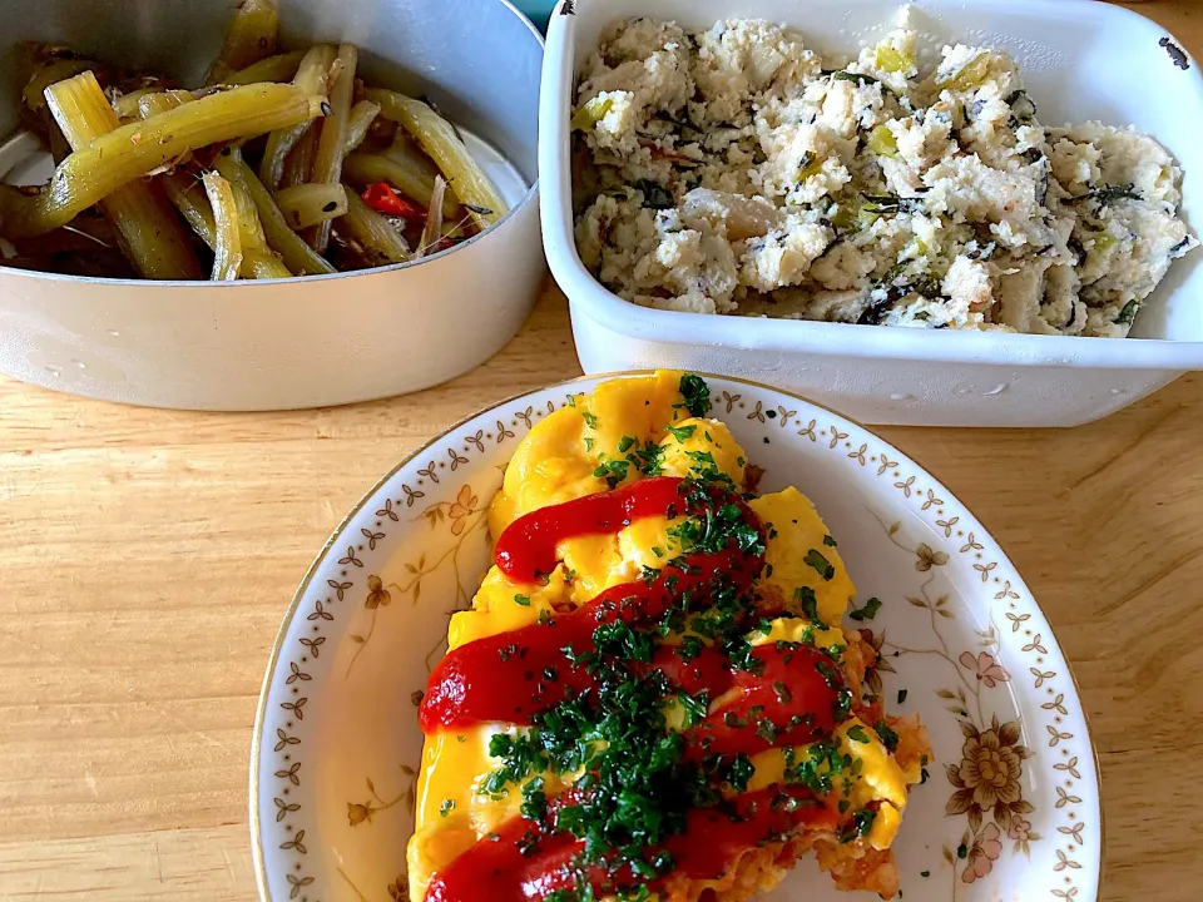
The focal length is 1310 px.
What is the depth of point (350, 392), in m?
0.363
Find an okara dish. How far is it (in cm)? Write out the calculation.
Position in the image: (859, 184)
Edge pixels: (578, 144), (1194, 239)
Size in the image = √((1194 - 578)² + (239 - 144)²) = 623 px
True size ≈ 17.0 cm
Distance from the camera = focal length · true size / size in the image = 1310 · 17.0 / 623 = 35.7 cm
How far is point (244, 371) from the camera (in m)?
0.348
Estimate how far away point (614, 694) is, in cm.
28.1
